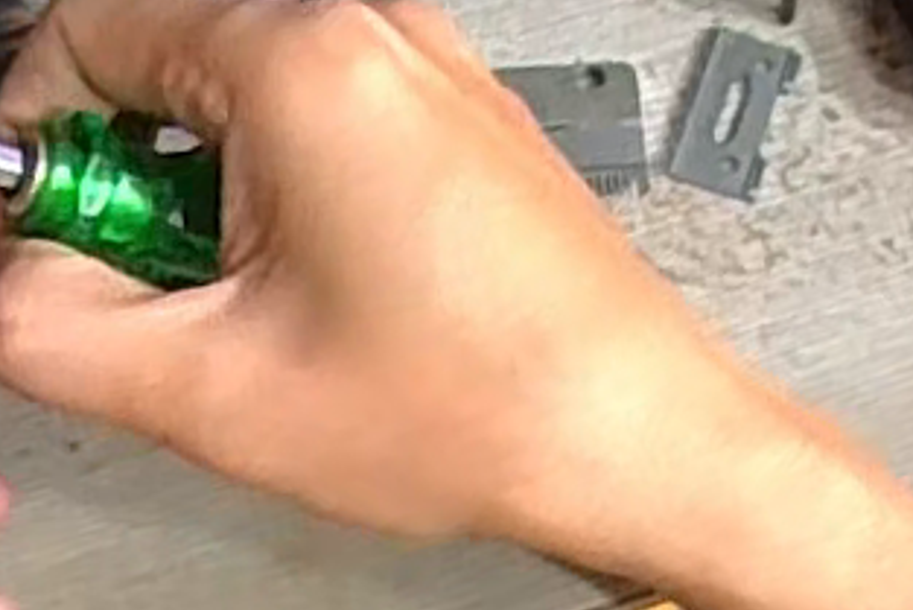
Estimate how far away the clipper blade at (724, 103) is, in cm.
36.2
